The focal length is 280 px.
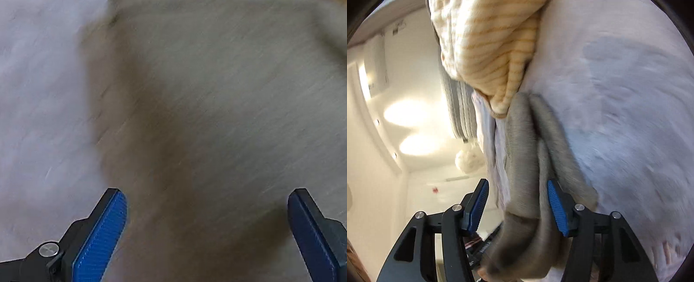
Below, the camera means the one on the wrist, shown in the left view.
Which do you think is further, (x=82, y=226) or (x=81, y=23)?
(x=81, y=23)

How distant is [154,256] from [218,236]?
3.3 cm

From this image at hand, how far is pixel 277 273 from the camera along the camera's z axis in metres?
0.120

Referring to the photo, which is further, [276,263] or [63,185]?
[63,185]

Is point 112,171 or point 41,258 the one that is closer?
point 41,258

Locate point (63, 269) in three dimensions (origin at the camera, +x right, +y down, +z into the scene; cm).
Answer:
(-3.3, 3.8, 7.4)

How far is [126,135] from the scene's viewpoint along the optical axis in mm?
158

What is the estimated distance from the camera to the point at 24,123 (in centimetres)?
15.9

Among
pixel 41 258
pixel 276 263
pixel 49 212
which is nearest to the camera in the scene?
pixel 41 258

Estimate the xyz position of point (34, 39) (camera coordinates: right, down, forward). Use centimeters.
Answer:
(-10.3, -7.1, 18.1)

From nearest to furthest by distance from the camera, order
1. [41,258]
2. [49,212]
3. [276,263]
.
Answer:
[41,258] < [276,263] < [49,212]

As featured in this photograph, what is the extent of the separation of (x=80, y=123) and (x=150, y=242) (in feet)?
0.259

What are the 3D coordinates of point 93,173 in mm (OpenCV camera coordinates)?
(-44, 18, 153)

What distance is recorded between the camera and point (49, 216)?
14.2cm

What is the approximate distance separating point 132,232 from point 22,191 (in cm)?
6.8

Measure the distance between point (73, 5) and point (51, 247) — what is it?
18.2 centimetres

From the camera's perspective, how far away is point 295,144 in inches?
5.58

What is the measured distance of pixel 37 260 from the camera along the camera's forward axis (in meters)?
0.074

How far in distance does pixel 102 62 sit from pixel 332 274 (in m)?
0.170

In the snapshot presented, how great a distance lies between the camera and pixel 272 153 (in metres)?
0.140

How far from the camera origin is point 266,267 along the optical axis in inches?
4.80

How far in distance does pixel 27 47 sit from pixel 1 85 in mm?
33

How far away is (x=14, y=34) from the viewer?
0.594 ft
